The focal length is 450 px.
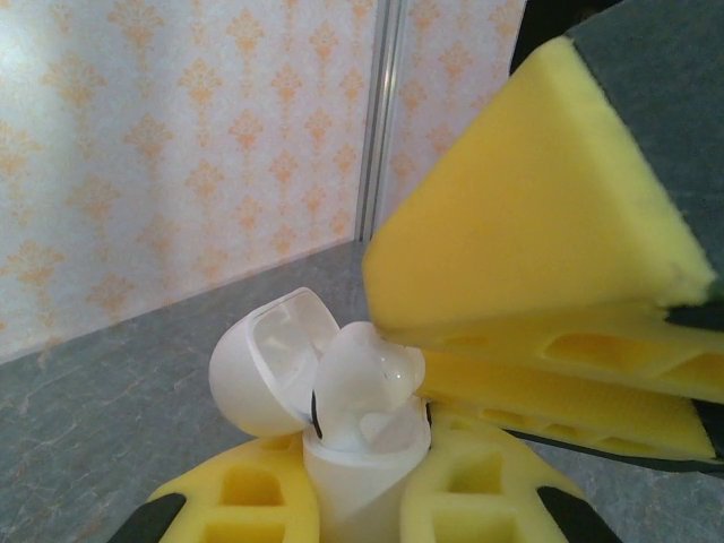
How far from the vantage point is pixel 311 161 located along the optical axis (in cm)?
75.0

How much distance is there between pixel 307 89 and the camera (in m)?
0.687

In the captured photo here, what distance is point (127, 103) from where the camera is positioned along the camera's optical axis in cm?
50.0

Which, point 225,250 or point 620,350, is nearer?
point 620,350

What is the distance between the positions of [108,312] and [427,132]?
0.571 meters

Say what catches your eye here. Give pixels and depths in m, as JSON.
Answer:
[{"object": "white earbud", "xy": [362, 379], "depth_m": 0.070}, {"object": "white charging case", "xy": [360, 464], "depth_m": 0.064}]

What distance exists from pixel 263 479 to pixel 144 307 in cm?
59.4

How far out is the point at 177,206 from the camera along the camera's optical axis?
589 mm

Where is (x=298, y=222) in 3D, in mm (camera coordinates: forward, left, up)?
(775, 102, 87)

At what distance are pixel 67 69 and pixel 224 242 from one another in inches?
11.47

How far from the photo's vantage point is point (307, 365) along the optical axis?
80 millimetres

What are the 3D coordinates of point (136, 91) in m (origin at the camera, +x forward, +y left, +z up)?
(0.502, 0.251, 0.207)

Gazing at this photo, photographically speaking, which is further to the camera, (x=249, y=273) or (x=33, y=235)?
(x=249, y=273)

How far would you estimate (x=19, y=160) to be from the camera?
1.452 feet

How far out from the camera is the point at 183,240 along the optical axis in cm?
61.6

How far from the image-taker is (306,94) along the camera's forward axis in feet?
2.259

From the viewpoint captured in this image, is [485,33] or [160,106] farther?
[485,33]

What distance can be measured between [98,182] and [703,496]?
2.298ft
